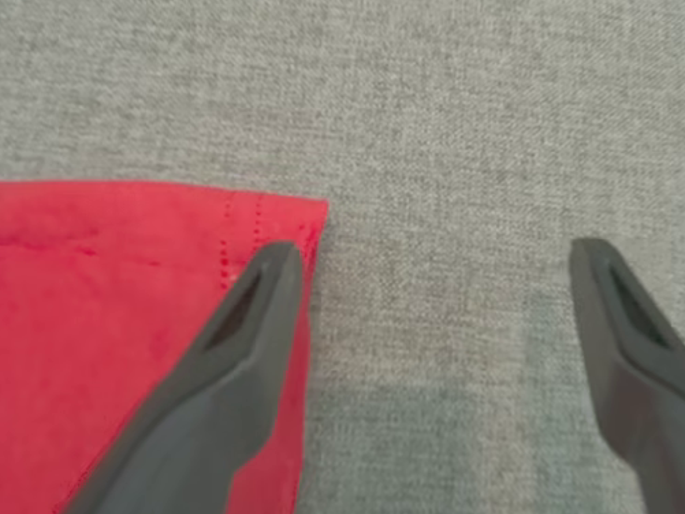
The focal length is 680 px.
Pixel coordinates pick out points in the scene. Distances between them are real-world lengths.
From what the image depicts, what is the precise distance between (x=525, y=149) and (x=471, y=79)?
0.020m

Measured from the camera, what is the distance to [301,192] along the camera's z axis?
0.451ft

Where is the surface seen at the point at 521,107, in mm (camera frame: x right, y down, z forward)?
(39, -33, 144)

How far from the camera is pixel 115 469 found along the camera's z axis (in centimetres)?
7.2

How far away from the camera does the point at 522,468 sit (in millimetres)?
130

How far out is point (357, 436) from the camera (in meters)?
0.130

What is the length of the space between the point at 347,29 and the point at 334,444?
0.087 m

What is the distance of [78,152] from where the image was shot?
0.137 metres

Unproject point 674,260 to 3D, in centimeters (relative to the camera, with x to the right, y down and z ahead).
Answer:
(7.1, 0.1, 13.9)

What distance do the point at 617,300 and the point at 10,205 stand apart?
0.107 meters

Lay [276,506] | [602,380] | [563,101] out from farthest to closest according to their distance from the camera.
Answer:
[563,101] > [276,506] > [602,380]

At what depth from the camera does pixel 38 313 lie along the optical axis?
12.7 centimetres

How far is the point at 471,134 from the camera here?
142 millimetres

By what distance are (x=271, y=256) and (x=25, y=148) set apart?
0.217ft

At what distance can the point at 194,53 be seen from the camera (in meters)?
0.142

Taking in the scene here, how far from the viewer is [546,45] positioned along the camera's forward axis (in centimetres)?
14.7

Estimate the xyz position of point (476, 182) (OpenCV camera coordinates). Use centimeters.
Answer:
(2.8, -1.6, 14.0)

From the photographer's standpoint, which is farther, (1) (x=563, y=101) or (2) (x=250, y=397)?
(1) (x=563, y=101)

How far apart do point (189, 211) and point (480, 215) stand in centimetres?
5.8

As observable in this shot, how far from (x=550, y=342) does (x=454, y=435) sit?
0.087ft

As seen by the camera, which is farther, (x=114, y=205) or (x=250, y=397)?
(x=114, y=205)

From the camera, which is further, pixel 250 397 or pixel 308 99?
pixel 308 99

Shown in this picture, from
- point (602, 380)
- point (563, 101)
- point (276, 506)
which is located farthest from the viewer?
point (563, 101)
